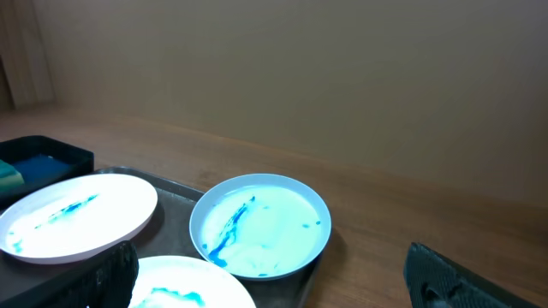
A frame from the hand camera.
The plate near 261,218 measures 180 millimetres across.
